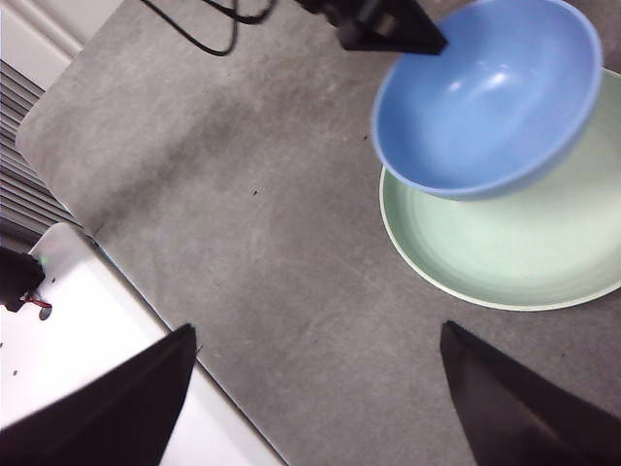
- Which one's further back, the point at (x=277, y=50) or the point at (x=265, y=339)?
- The point at (x=277, y=50).
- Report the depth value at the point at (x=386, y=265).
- Roughly 13.9 in.
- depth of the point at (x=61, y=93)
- Roughly 26.4 in.
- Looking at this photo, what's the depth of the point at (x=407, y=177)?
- Roughly 11.6 in.
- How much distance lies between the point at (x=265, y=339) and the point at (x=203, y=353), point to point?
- Roughly 2.5 in.
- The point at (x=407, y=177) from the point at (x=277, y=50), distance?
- Roughly 11.5 in.
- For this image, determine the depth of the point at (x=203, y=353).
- Roughly 15.3 in.
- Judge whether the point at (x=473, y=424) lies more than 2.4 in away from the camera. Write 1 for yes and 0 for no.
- 1
